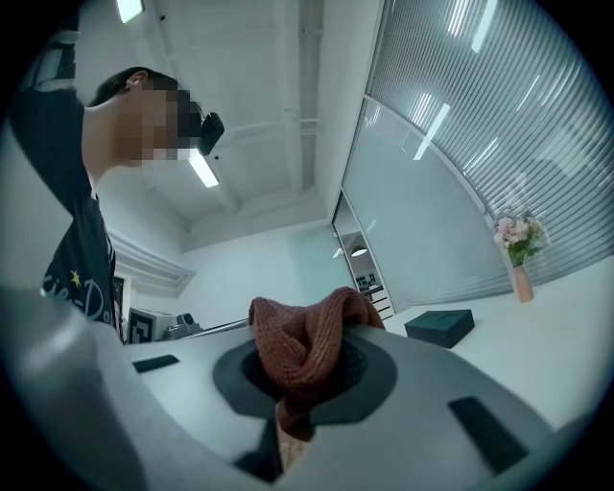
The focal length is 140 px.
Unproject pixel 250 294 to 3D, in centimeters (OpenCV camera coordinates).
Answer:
(-92.4, 81.3, 214.1)

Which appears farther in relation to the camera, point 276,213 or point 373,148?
point 276,213

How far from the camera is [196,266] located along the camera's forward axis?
2271 mm

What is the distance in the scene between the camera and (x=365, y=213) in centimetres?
145.6

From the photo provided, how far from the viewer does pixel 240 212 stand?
268.7 cm

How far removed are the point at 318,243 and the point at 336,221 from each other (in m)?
0.504

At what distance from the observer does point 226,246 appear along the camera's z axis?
2414 millimetres

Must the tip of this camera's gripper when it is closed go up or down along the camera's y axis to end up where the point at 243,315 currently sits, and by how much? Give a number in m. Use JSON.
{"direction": "down", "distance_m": 1.070}

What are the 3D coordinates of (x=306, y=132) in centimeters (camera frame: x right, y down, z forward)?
(-3.7, -169.3, 188.5)

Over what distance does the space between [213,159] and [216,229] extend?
1.296 m

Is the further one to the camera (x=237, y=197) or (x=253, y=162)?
(x=237, y=197)

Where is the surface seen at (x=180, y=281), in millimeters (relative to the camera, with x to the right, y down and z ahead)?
(-2415, 710, 2156)

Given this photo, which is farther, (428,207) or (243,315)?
(243,315)

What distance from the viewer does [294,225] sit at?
258.0cm

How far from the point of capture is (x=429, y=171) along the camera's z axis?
62.3 centimetres

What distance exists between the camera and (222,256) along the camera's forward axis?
7.706ft

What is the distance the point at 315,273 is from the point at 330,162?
168.6cm

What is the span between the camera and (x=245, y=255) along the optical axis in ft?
7.750

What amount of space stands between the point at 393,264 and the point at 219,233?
2.837 m

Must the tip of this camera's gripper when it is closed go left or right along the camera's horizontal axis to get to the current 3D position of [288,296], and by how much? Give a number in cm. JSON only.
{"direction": "left", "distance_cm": 31.2}

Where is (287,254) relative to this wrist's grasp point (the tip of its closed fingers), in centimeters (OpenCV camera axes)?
(-35.3, 12.6, 227.7)

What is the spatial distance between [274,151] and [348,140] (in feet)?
4.503

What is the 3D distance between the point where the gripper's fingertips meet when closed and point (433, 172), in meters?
0.960

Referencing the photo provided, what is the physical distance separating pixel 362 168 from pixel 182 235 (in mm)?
3397

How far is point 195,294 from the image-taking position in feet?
6.895

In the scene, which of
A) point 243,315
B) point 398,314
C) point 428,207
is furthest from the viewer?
point 243,315

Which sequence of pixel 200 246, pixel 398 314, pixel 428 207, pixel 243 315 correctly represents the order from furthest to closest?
1. pixel 200 246
2. pixel 243 315
3. pixel 398 314
4. pixel 428 207
